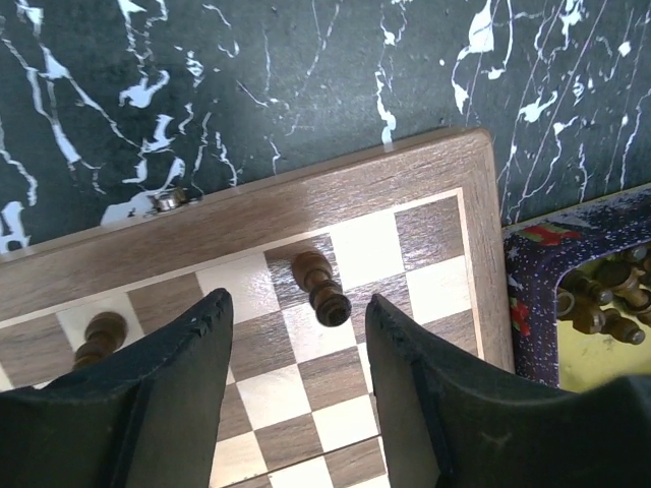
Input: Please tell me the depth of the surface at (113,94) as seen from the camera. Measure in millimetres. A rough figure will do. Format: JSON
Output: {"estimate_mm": 183}
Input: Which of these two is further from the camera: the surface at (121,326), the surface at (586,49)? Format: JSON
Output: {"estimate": "surface at (586,49)"}
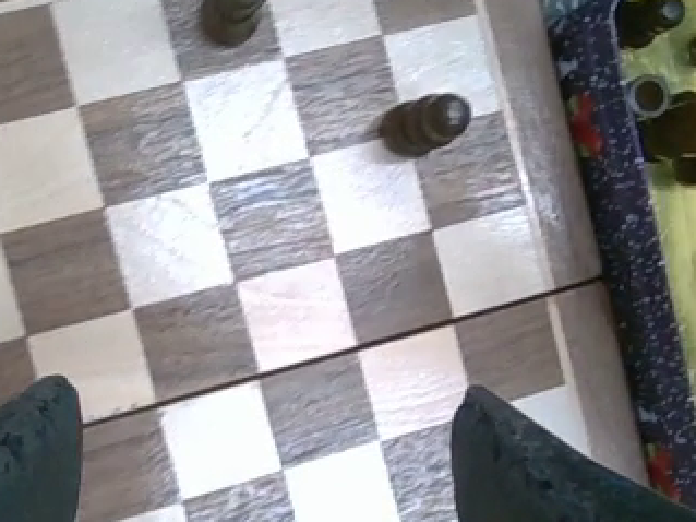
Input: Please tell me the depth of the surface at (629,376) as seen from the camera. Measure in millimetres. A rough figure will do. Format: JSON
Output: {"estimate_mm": 302}
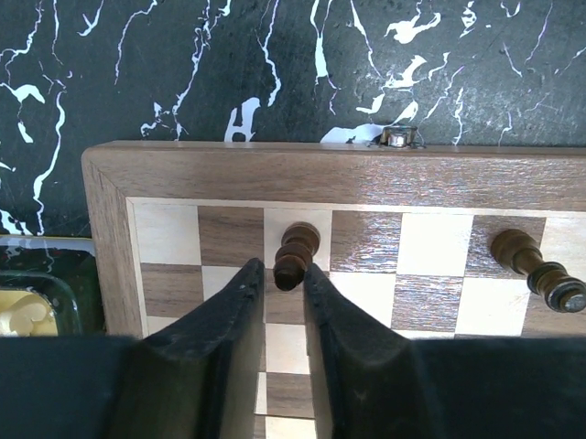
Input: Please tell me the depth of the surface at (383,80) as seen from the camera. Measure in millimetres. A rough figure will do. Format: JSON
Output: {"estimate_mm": 181}
